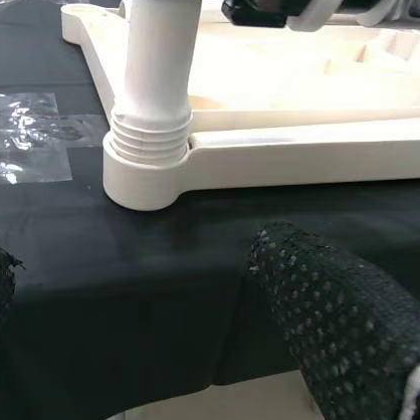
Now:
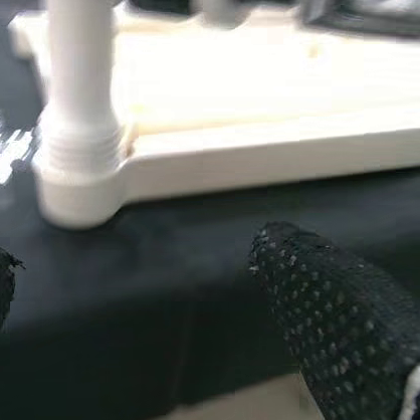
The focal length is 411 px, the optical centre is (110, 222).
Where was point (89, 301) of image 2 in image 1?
[148, 280]
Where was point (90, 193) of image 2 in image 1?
[156, 176]
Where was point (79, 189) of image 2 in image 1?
[147, 171]
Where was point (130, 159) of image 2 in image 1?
[194, 149]
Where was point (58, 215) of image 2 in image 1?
[122, 195]
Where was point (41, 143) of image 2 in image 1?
[117, 124]
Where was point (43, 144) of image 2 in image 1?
[119, 125]
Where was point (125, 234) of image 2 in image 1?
[181, 219]
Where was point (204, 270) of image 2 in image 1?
hidden
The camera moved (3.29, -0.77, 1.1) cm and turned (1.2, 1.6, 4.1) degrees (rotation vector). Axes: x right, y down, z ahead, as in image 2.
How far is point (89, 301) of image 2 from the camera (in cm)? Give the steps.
Match in image 1: (148, 280)
Lens distortion: small
Without the rotation = (148, 280) rotated by (-1.2, -1.6, -4.1) degrees = (141, 286)
Shift in x = 141 - 89 = 52 px
Pixels from centre = 141 - 110 = 31 px
Depth = (focal length * move right - pixels from centre * move ahead) / shift = (411 * 3.29 - 31 * 1.1) / 52 = (1352.19 - 34.1) / 52 = 1318.09 / 52 = 25.3 cm
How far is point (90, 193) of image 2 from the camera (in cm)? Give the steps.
Match in image 1: (156, 176)
Lens distortion: small
Without the rotation = (156, 176) rotated by (-1.2, -1.6, -4.1) degrees = (141, 182)
Shift in x = 141 - 90 = 51 px
Pixels from centre = 141 - 110 = 31 px
Depth = (focal length * move right - pixels from centre * move ahead) / shift = (411 * 3.29 - 31 * 1.1) / 51 = (1352.19 - 34.1) / 51 = 1318.09 / 51 = 25.8 cm
